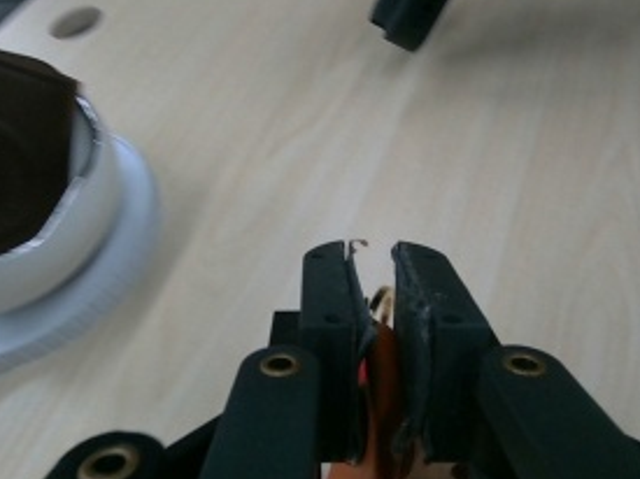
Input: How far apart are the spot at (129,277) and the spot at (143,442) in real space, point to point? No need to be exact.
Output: 237 mm
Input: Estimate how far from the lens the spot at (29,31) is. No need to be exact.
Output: 472 mm
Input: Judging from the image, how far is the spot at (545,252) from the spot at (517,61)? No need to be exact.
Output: 146 mm
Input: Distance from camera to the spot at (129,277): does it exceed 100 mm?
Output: Yes
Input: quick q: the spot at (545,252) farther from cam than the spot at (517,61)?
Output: No
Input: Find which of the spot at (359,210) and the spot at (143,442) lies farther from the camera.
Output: The spot at (359,210)
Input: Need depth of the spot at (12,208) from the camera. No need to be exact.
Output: 230 mm
